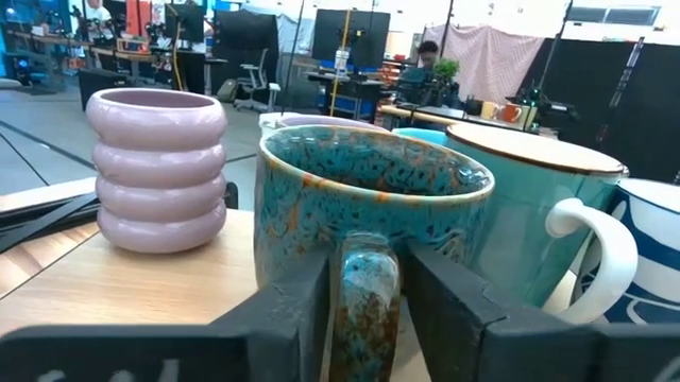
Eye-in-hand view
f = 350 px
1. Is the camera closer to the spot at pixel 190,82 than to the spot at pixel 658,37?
no
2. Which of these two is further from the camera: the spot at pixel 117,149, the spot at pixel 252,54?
the spot at pixel 252,54
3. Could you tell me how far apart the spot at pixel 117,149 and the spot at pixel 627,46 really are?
~4.69 m
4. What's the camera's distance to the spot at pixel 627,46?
~3.44 m
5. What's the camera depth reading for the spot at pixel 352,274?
~0.08 m
